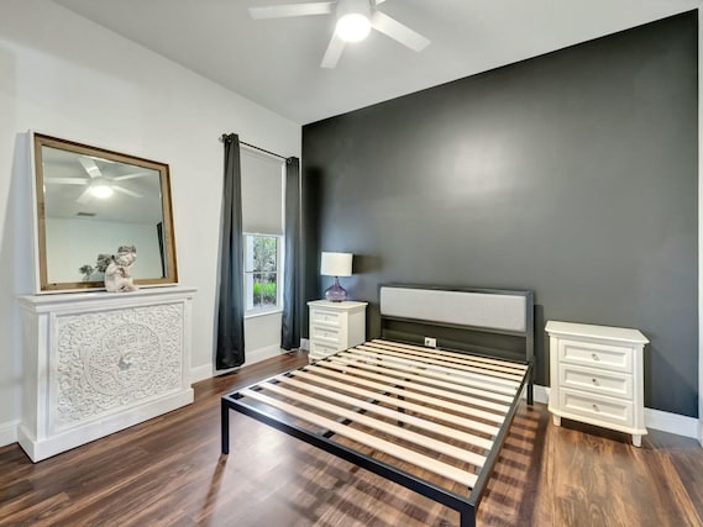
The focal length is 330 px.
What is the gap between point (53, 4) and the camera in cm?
218

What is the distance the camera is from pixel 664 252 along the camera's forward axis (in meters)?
2.45

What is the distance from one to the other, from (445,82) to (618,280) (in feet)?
7.43

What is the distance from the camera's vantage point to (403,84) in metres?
3.29

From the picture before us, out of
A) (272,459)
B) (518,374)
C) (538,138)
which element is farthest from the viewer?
(538,138)

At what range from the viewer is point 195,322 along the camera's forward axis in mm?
3080

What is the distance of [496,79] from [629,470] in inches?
118

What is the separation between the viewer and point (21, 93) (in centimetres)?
205

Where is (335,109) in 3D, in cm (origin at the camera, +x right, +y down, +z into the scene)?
(-19, -177, 383)

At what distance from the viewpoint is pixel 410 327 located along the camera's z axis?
11.3 feet

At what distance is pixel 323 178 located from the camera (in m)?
4.11

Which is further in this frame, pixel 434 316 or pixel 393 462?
pixel 434 316

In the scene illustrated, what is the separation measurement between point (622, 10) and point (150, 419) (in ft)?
14.3

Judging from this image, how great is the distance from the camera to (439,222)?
10.9ft

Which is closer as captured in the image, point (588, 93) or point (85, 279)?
point (85, 279)

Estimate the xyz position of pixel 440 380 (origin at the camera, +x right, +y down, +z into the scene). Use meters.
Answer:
(0.60, 0.80, 2.31)

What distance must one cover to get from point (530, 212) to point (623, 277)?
794 mm

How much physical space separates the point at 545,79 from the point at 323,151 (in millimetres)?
2333

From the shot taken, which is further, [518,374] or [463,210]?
[463,210]

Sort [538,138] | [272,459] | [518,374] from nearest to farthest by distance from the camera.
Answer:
[272,459] < [518,374] < [538,138]

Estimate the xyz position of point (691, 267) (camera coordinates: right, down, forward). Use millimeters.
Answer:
(2277, 25, 2368)

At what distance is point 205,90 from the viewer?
3.13m

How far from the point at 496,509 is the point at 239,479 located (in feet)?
4.18
